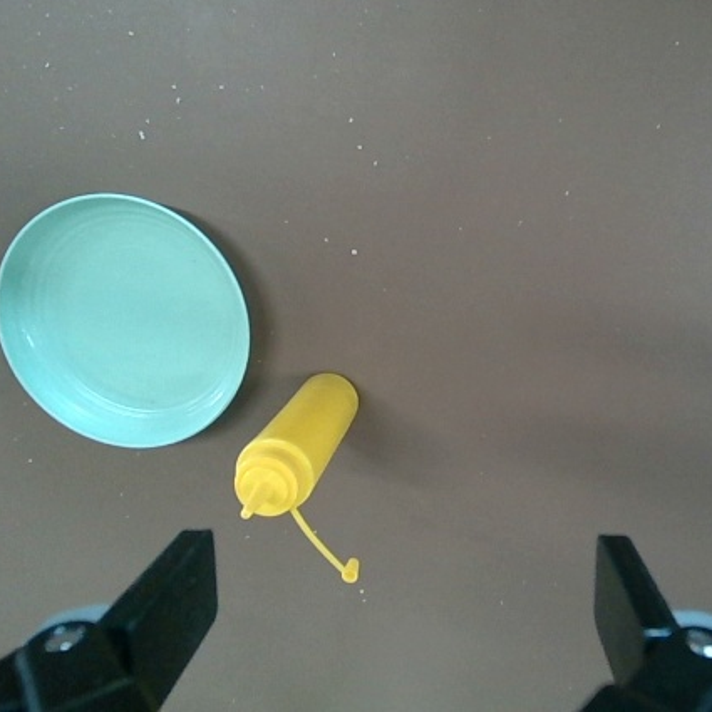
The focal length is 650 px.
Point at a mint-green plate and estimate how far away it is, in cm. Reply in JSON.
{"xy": [121, 309], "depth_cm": 50.5}
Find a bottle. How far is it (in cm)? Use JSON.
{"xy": [280, 464], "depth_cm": 37.5}
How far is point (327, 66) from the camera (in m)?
0.459
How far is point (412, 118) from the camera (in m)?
0.463
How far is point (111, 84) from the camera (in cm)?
47.1
